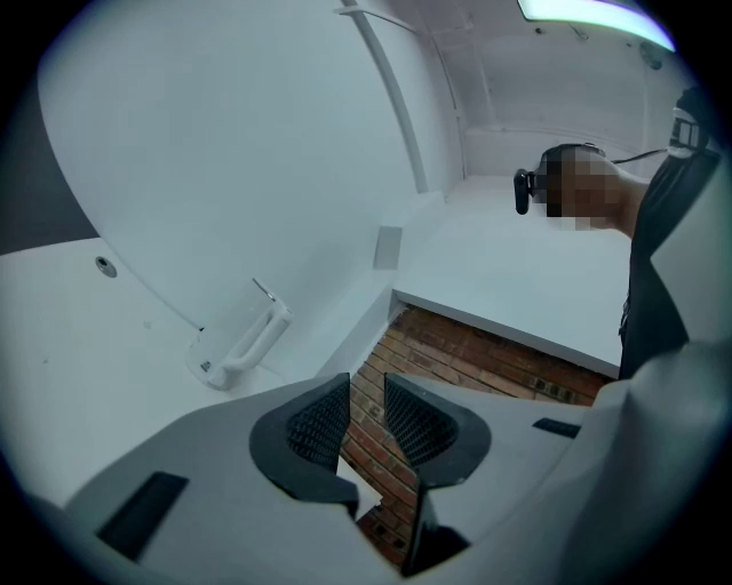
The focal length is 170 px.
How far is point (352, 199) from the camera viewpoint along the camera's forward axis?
708 mm

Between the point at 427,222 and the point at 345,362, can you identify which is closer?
the point at 345,362

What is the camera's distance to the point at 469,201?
1095mm

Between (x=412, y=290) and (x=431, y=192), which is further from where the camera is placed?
(x=431, y=192)

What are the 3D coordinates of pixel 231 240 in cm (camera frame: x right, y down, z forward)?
(-40.3, -15.3, 43.8)

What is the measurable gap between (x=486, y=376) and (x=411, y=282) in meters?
0.517

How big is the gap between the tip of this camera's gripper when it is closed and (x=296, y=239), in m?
0.594

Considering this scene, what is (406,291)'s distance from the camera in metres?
0.790

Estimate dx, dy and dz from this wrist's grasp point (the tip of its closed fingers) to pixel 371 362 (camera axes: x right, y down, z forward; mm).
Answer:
(22, 284, 663)

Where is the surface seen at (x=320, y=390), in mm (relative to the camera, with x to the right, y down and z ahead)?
(-24, 56, 87)

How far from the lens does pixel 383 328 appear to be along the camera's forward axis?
85.5 centimetres

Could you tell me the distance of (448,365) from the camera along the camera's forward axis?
24.91 inches

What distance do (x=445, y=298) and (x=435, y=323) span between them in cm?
15.6

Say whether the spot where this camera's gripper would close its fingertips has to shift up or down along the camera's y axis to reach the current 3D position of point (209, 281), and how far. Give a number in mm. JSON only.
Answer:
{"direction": "up", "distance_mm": 81}

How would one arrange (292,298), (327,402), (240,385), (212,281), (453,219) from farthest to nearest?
(453,219), (292,298), (212,281), (240,385), (327,402)

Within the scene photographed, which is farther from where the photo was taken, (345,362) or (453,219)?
(453,219)

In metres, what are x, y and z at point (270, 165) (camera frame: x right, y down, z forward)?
(-0.302, -0.405, 0.443)

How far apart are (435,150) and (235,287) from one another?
141.2 cm

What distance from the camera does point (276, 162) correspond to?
1.485 feet

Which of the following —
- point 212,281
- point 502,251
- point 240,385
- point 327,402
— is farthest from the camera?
point 502,251

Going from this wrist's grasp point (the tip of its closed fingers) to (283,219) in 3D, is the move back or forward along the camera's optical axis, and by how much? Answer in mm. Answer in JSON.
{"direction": "forward", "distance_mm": 424}

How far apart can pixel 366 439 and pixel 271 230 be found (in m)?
0.841

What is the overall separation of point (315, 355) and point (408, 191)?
1.050 m

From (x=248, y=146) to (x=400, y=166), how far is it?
789mm

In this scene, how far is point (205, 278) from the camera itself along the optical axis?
0.408 metres

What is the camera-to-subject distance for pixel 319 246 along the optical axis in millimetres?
663

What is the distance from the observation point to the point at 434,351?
2.284ft
